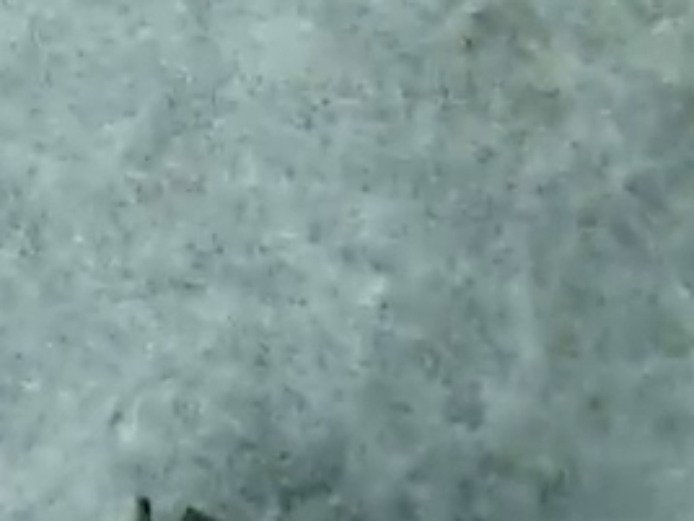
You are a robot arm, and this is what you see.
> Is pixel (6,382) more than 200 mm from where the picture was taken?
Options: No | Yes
No
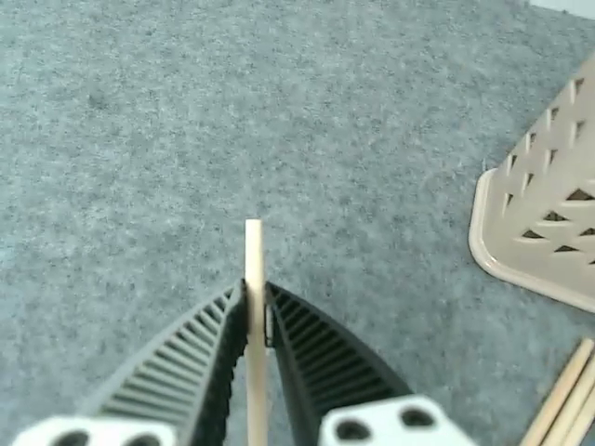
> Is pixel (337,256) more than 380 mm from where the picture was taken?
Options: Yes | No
No
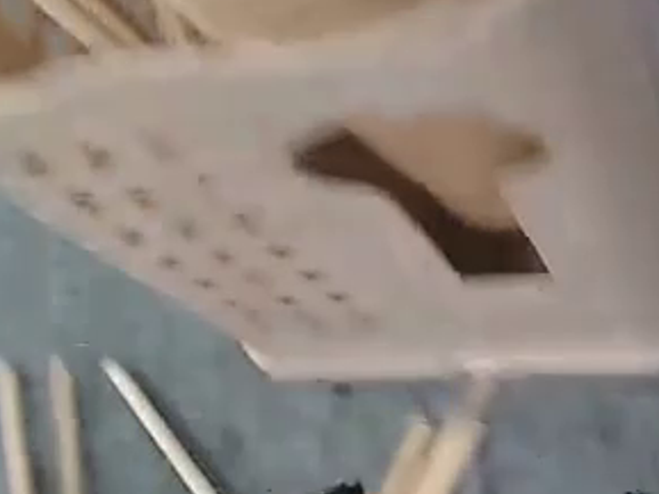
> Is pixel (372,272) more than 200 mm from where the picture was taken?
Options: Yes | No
Yes
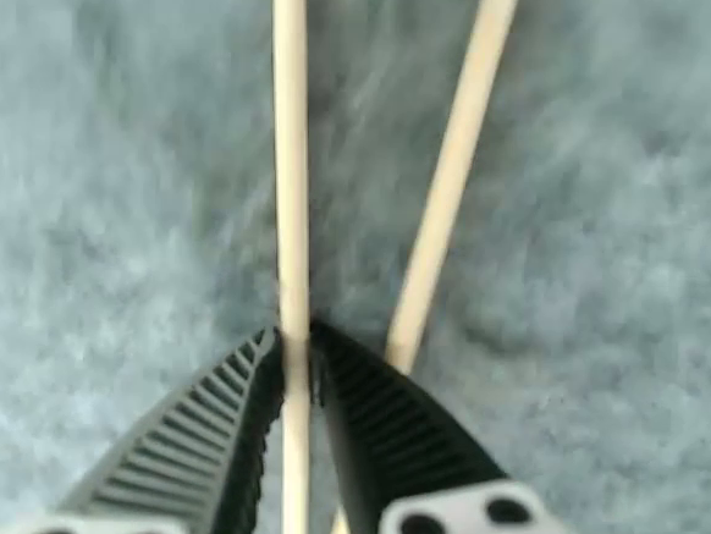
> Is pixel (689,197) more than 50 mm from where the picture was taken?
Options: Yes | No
Yes
